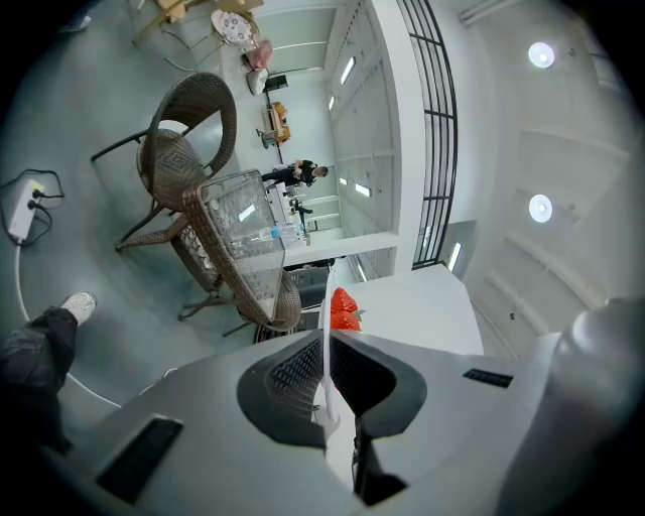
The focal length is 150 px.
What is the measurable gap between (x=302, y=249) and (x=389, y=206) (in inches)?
81.08

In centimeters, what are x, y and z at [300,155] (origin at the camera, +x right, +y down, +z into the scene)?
(-93.8, -417.9, 558.1)

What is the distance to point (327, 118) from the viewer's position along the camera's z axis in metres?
4.862

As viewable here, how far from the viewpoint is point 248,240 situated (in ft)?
2.006

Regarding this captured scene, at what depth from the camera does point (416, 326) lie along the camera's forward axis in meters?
2.036

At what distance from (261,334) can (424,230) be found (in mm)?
3241

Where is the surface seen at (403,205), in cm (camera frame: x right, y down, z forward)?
(128.6, -82.9, 221.1)

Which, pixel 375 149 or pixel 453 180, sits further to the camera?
pixel 375 149

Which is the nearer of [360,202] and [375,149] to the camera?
[375,149]

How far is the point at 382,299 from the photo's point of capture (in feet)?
8.377

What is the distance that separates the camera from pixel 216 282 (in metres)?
0.644

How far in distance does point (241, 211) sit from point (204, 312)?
828 mm

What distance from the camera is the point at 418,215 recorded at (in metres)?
2.304

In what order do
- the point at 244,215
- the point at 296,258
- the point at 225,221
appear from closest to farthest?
the point at 225,221, the point at 244,215, the point at 296,258

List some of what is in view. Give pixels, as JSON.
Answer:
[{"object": "plate", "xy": [325, 307]}]

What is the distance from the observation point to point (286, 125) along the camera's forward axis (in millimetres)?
4778

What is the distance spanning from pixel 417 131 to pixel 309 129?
517.1 centimetres

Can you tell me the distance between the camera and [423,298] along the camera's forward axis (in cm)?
240.0
